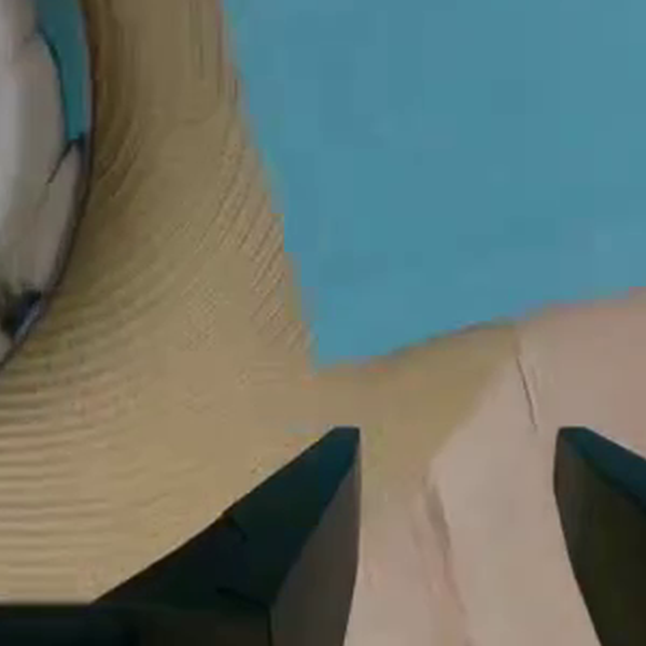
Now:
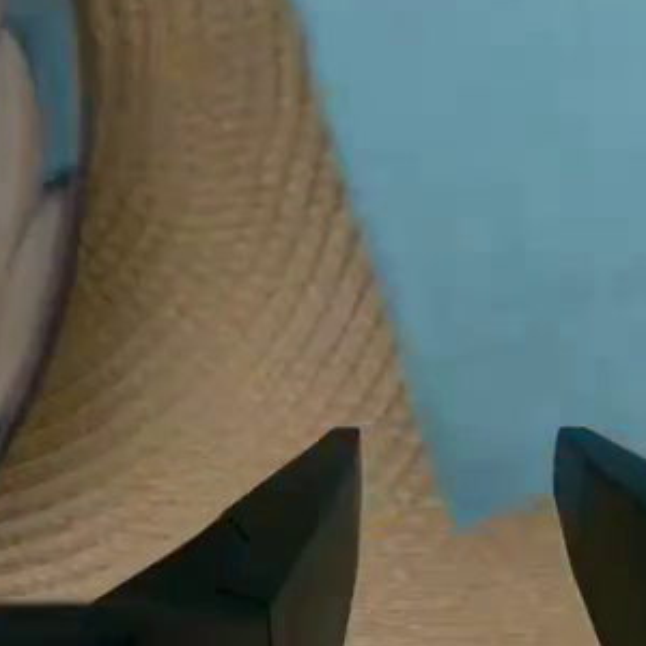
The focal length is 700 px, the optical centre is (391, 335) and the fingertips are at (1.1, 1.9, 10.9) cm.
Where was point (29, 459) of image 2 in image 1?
[59, 312]
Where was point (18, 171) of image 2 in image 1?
[50, 130]
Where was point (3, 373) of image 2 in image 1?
[44, 254]
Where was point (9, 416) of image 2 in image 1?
[48, 288]
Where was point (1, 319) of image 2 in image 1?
[41, 227]
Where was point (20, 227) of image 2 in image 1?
[52, 167]
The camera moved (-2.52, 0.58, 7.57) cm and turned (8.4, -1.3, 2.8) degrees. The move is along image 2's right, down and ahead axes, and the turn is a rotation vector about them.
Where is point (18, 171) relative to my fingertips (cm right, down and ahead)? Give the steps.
Match in image 1: (50, 130)
Lens distortion: small
Without the rotation = (50, 130) rotated by (-8.4, 1.3, -2.8) degrees = (72, 255)
Disparity in y = 255 - 171 = 84 px
Pixels from centre = 255 - 335 = -80 px
Depth = (focal length * move down - pixels from centre * move ahead) / disparity = (700 * 0.58 - (-80) * 7.57) / 84 = (406 - (-605.6)) / 84 = 1011.6 / 84 = 12.0 cm
Right of the camera = (x - centre x) * depth / focal length = (18 - 391) * 12.0 / 700 = -6.4 cm
Down from the camera = (y - centre y) * depth / focal length = (171 - 335) * 12.0 / 700 = -2.8 cm
Offset = (right, down, depth) - fingertips = (-6.4, -2.8, 12.0) - (1.1, 1.9, 10.9) = (-7.5, -4.7, 1.1) cm
Would the fingertips close on that exact spot? no
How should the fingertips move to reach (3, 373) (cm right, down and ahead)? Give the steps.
Match in image 1: (44, 254)
Lens distortion: small
Without the rotation = (44, 254) rotated by (-8.4, 1.3, -2.8) degrees = (64, 374)
Disparity in x = 64 - 3 = 61 px
Pixels from centre = 64 - 391 = -327 px
Depth = (focal length * move right - pixels from centre * move ahead) / disparity = (700 * (-2.52) - (-327) * 7.57) / 61 = (-1764 - (-2475.39)) / 61 = 711.39 / 61 = 11.7 cm
Right of the camera = (x - centre x) * depth / focal length = (3 - 391) * 11.7 / 700 = -6.5 cm
Down from the camera = (y - centre y) * depth / focal length = (373 - 335) * 11.7 / 700 = 0.6 cm
Offset = (right, down, depth) - fingertips = (-6.5, 0.6, 11.7) - (1.1, 1.9, 10.9) = (-7.6, -1.3, 0.8) cm
Would the fingertips close on that exact spot? no
